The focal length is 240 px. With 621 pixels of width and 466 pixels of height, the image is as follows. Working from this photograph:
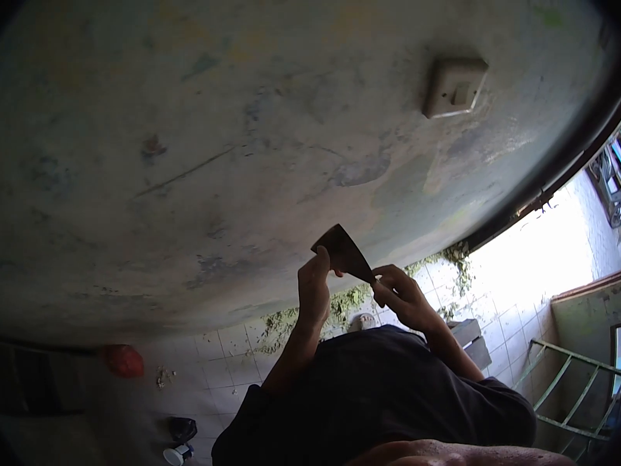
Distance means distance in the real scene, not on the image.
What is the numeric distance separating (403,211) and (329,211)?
0.686ft

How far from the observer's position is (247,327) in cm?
148.4

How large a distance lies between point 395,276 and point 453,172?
24.0 centimetres

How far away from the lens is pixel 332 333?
142.0 cm

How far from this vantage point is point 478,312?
4.318 ft

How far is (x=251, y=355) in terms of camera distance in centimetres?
141.2

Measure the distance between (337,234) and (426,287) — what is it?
53.54 inches

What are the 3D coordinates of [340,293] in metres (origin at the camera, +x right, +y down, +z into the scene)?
(0.195, 0.388, 1.506)

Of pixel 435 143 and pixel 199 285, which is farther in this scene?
pixel 199 285

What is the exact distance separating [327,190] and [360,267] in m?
0.14

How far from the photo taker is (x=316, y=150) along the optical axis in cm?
25.0

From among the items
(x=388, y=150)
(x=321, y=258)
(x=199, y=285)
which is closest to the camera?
(x=388, y=150)

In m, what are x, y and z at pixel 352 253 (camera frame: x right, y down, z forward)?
(0.067, 0.033, 0.381)

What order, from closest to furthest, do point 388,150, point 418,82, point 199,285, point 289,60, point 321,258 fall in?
point 289,60
point 418,82
point 388,150
point 321,258
point 199,285

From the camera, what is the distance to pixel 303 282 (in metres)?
0.40

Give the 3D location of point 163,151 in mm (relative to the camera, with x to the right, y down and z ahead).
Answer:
(-129, -72, 171)

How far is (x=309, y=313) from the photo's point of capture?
392mm

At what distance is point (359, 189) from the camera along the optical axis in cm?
36.2

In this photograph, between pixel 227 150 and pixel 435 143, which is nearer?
pixel 227 150

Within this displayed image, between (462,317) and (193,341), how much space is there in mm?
1940

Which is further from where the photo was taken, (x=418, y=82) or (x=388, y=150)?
(x=388, y=150)

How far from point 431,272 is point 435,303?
217 millimetres

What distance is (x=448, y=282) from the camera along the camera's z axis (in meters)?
1.42
